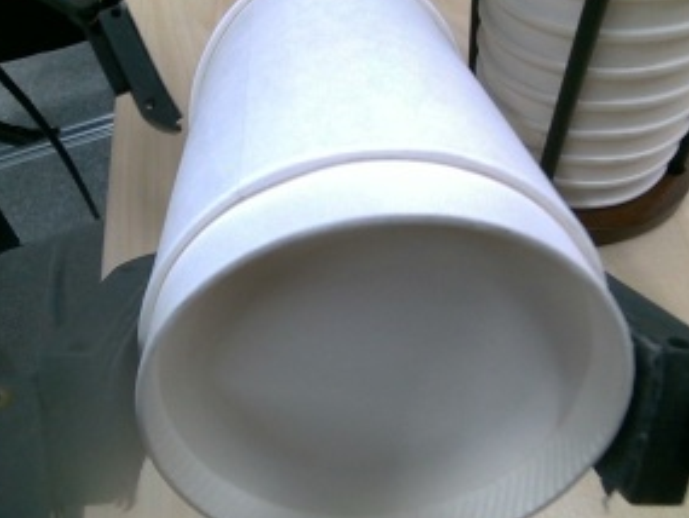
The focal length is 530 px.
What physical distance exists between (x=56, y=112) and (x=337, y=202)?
1661 millimetres

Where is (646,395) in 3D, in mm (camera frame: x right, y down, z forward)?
(42, 19, 77)

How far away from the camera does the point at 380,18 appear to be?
10.5cm

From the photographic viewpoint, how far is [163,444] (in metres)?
0.074

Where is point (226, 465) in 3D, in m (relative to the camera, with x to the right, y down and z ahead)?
(-0.019, 0.033, 0.082)

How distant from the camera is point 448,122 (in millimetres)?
74

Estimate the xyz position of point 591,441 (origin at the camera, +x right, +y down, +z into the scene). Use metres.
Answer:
(0.036, 0.027, 0.081)

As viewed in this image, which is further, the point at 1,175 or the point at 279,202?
the point at 1,175

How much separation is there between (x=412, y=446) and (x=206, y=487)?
0.110 feet

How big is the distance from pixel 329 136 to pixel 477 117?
0.082ft

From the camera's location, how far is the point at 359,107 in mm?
74

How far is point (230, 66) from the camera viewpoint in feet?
0.346

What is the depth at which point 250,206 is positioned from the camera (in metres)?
0.065

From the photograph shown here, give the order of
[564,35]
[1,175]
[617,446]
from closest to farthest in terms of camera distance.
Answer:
[617,446] < [564,35] < [1,175]

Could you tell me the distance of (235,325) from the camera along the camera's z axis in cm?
7.5

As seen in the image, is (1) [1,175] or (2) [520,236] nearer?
(2) [520,236]

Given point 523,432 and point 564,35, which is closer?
point 523,432

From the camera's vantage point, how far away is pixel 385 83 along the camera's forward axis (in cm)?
8.0

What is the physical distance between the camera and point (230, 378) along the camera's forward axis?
3.12 inches

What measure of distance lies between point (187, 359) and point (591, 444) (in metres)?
0.061

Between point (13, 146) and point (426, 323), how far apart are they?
5.176 ft

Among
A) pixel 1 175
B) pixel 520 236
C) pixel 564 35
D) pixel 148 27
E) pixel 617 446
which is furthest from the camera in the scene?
pixel 1 175
